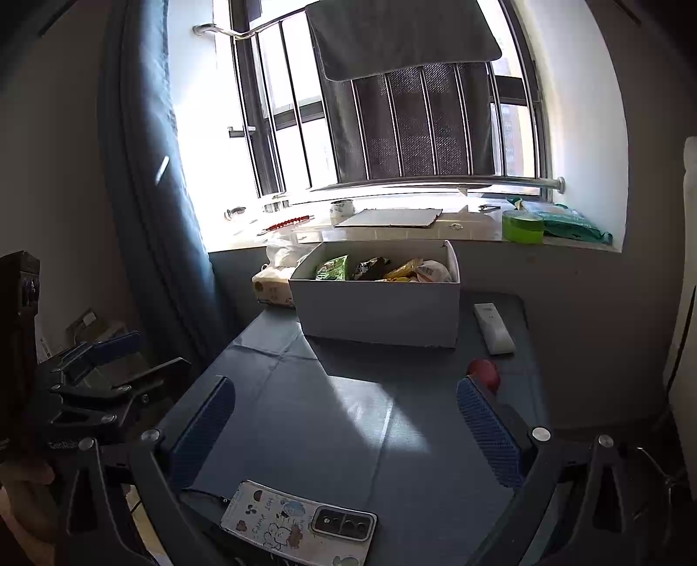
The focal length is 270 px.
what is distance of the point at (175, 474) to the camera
58 mm

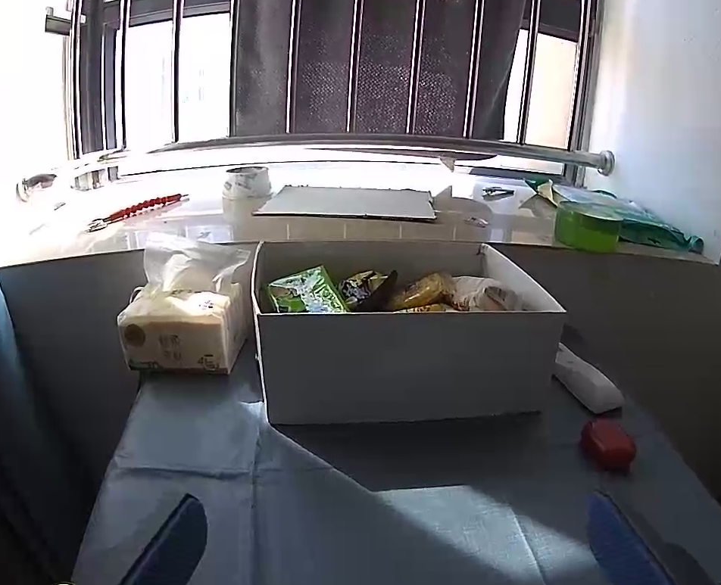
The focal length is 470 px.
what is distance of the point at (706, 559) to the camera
259 mm

